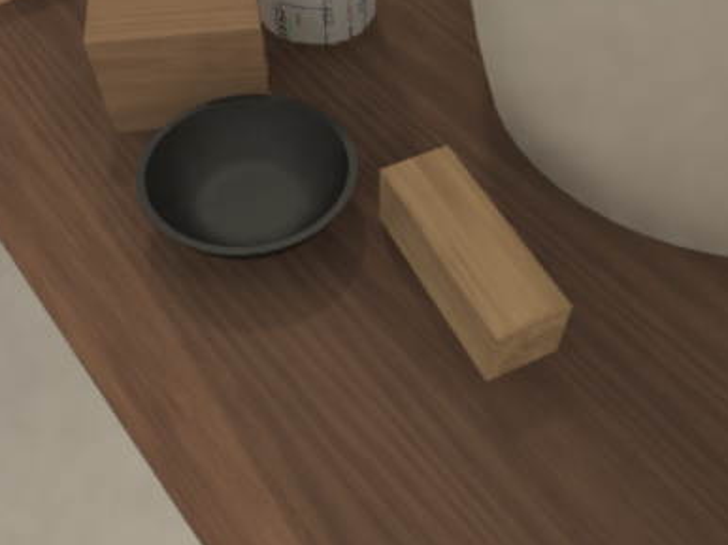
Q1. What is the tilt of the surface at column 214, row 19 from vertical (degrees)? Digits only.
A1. 90

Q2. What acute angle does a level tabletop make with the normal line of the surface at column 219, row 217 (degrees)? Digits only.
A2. 90

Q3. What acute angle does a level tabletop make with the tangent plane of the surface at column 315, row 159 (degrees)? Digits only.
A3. 47

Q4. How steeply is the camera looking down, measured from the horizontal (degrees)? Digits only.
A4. 53

